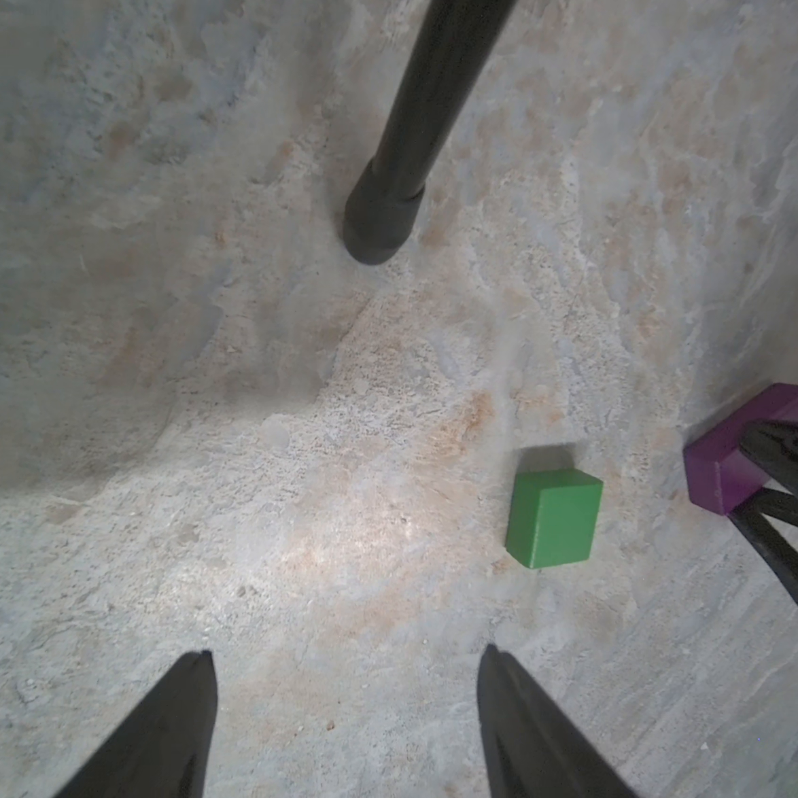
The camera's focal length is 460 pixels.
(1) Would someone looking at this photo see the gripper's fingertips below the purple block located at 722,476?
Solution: Yes.
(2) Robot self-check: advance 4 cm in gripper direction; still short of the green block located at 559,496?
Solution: Yes
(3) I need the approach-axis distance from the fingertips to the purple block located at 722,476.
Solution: Still 9.5 cm.
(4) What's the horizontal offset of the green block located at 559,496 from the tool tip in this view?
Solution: Just about 7.4 cm to the right.
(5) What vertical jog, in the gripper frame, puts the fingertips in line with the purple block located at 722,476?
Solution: You'd move 2.1 cm down.
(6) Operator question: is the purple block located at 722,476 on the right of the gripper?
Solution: Yes
